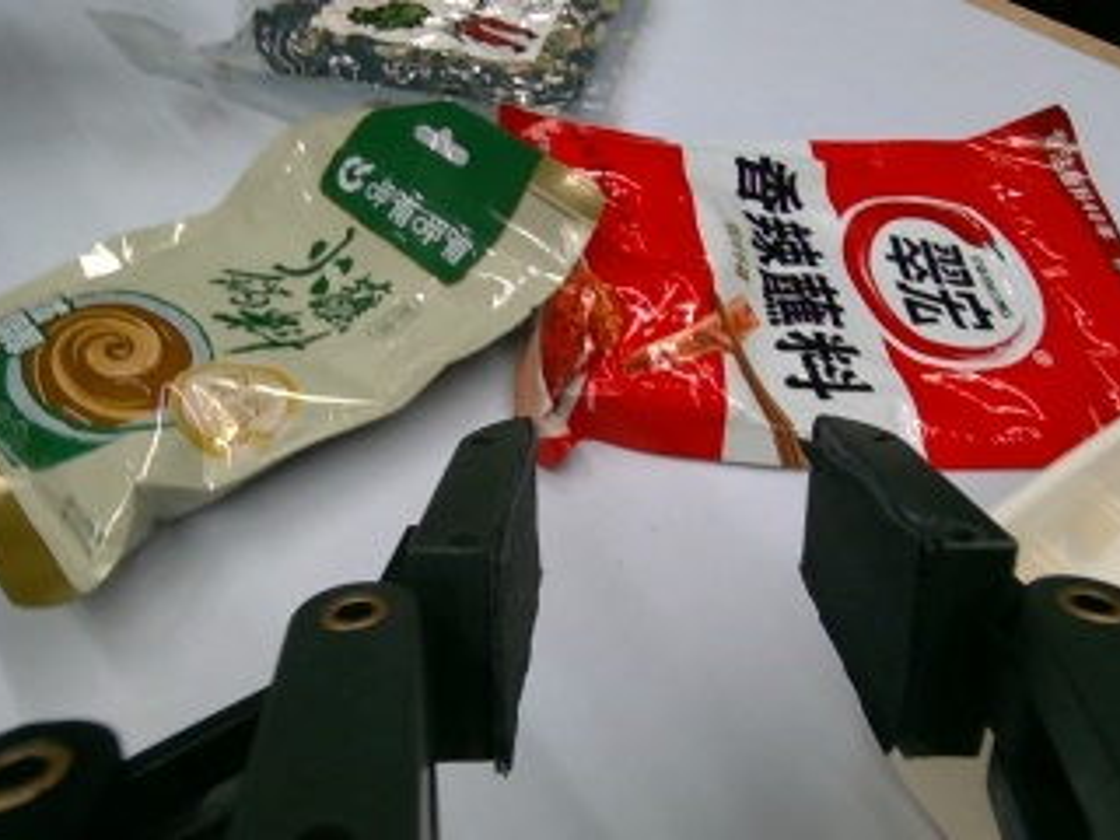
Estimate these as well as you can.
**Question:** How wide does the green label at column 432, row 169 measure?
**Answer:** It measures about 0.048m.

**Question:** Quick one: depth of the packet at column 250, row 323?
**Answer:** Around 0.215m.

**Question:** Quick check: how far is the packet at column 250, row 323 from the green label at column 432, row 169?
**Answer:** Somewhere around 0.073m.

